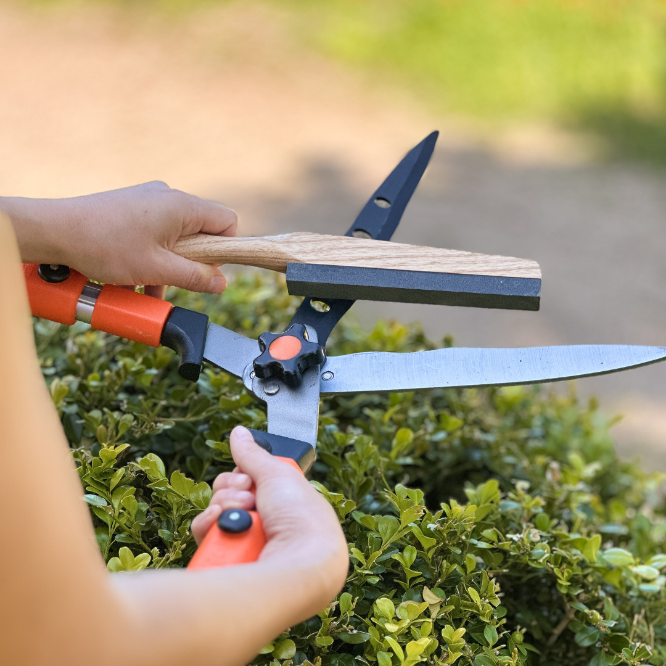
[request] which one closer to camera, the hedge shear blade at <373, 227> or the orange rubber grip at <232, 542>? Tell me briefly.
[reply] The orange rubber grip is closer.
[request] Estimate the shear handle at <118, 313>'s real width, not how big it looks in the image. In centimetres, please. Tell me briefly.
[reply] 2.9 cm
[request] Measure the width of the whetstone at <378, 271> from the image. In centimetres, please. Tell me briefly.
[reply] 3.7 cm or so.
